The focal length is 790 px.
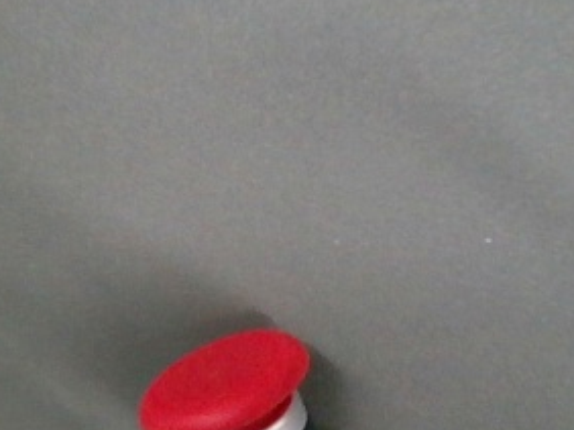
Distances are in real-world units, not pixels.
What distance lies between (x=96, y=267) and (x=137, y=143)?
31 millimetres

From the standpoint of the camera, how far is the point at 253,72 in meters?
0.170

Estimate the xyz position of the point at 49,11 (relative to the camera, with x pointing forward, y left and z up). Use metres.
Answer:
(0.170, 0.050, 0.042)

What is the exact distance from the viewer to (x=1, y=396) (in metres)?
0.192

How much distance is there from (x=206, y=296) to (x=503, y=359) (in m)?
0.070

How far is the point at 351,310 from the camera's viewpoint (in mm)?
180

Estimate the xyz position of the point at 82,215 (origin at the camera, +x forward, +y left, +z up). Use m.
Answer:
(0.180, 0.046, 0.000)

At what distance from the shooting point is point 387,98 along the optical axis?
169 millimetres

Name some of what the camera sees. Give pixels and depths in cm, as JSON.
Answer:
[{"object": "red button", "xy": [224, 390], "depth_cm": 15.8}]

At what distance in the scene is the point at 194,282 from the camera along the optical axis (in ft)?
0.595

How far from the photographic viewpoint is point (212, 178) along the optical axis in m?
0.176

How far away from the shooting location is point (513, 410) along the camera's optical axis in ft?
0.596

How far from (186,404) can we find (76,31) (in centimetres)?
8.2

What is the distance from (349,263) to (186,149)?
0.044 m

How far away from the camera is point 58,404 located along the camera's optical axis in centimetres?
19.1
